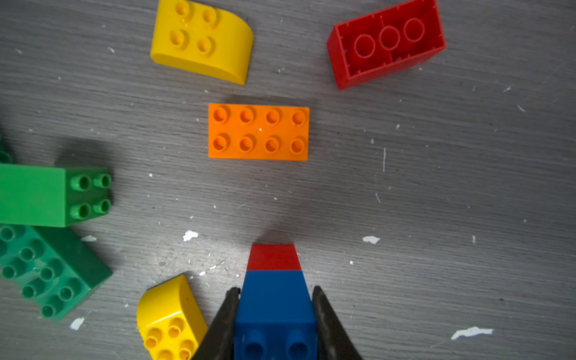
Prompt: my fingertips and the red plastic brick at pixel column 273, row 257: how far apart? (Unit: inches) Tell me briefly.
Response: It's 1.2 inches.

Prompt: Can you tell how far the blue plastic brick at pixel column 276, row 299 is from the camera? (Unit: inches) Tell me briefly.
Response: About 3.3 inches from the camera.

